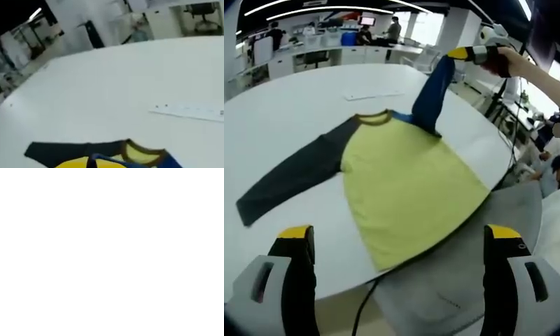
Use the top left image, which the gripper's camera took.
depth reading for the white strip near (190, 112) ... 0.43 m
lens-to-collar near (144, 153) distance ... 0.38 m
pixel (38, 146) depth ... 0.57 m
pixel (191, 14) camera distance ... 2.49 m
pixel (22, 70) distance from viewpoint ... 5.11 m
